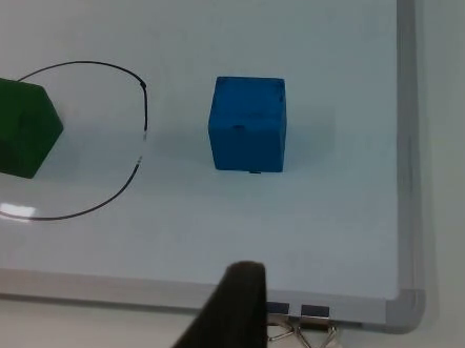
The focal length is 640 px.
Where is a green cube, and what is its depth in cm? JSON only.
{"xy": [6, 125], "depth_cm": 43.8}
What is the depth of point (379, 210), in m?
0.44
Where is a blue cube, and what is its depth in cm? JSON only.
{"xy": [249, 125], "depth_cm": 42.7}
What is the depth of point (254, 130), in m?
0.43
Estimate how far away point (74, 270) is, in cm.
42.2
